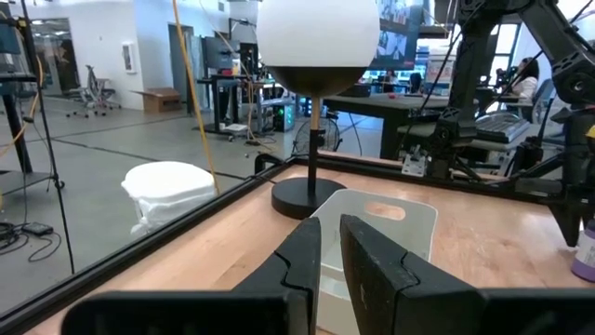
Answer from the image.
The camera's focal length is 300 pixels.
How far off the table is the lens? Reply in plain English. The camera is 259 millimeters above the table.
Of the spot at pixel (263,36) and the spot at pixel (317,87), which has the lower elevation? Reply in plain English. The one that's lower is the spot at pixel (317,87).
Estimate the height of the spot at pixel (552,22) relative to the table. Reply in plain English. Relative to the table, the height of the spot at pixel (552,22) is 334 millimeters.
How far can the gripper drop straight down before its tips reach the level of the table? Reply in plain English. The fingertips are 203 millimeters off the table.
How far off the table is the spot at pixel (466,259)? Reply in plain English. The spot at pixel (466,259) is 0 millimeters above the table.
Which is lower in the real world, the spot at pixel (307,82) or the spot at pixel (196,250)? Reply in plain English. The one that's lower is the spot at pixel (196,250).
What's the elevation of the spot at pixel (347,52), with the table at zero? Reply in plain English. Measured up from the table, the spot at pixel (347,52) is at 271 millimeters.
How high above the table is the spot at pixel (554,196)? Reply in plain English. The spot at pixel (554,196) is 79 millimeters above the table.
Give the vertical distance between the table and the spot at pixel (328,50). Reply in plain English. Measured up from the table, the spot at pixel (328,50) is at 273 millimeters.
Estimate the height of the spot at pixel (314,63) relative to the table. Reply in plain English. Measured up from the table, the spot at pixel (314,63) is at 253 millimeters.
